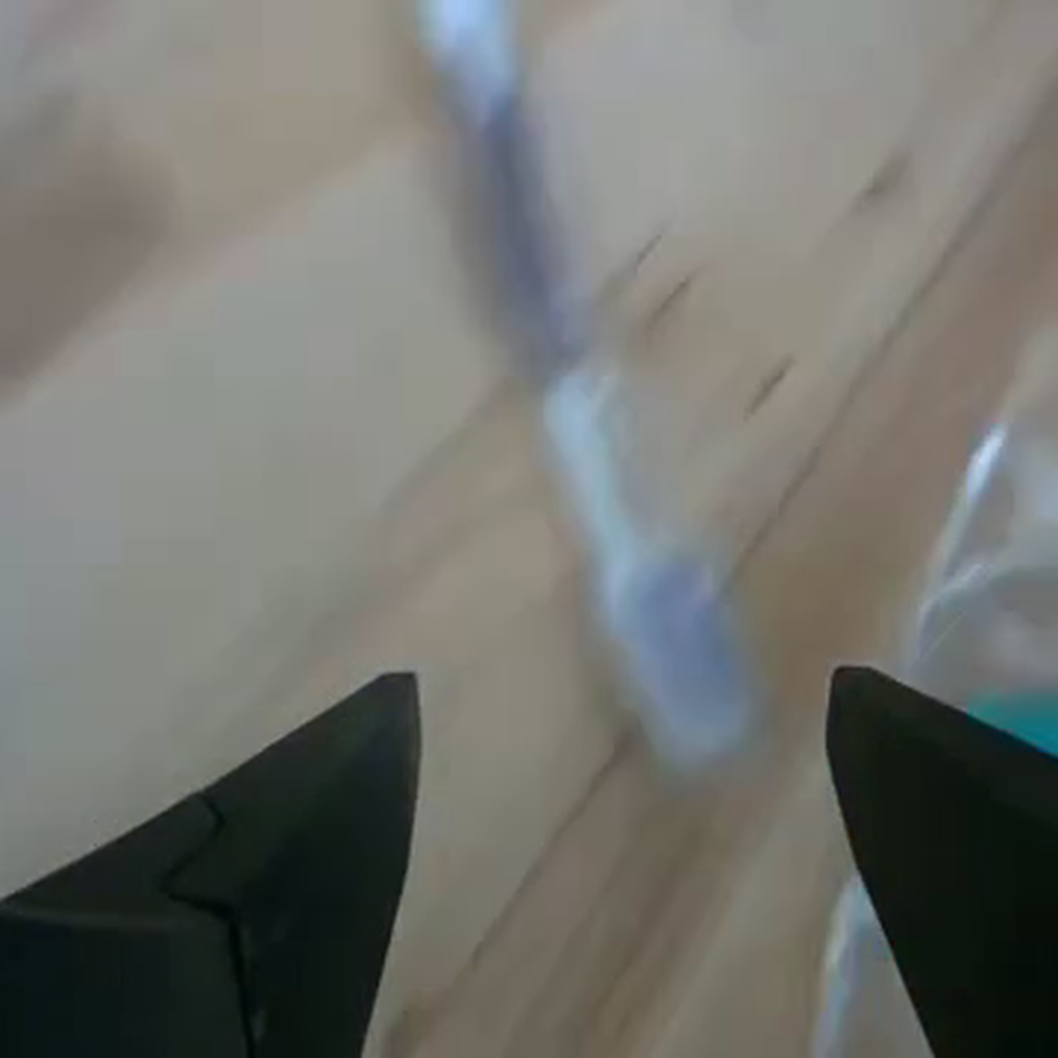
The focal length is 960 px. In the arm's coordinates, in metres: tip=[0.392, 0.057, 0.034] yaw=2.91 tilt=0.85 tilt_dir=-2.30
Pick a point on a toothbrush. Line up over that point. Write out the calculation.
Toothbrush: pixel (656, 586)
Spot straight below the gripper: (475, 756)
Gap right in the image ≈ 0.034 m
Gap up in the image ≈ 0.033 m
Image right, in the arm's axes = (cos(yaw), sin(yaw)) = (cos(2.91), sin(2.91)) = (-0.973, 0.230)
Image up, in the arm's axes = (-sin(yaw), cos(yaw)) = (-0.230, -0.973)
Move = gap right × image right + gap up × image up = 0.034 × (-0.973, 0.230) + 0.033 × (-0.230, -0.973) = (-0.041, -0.024) m
Goal = tip + move = (0.392, 0.057) + (-0.041, -0.024) = (0.351, 0.033) m
Distance to move = √((-0.041)² + (-0.024)²) = 0.048 m
Lined up to begin with (within 0.02 m)? 0.048 ≥ 0.02, so no
